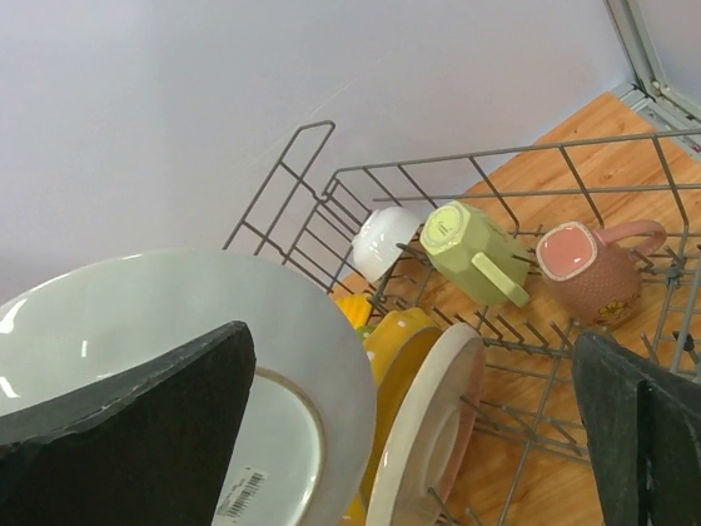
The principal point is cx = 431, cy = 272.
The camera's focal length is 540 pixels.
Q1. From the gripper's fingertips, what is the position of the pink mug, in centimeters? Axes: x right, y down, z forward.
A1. (13.6, -2.0, 29.2)

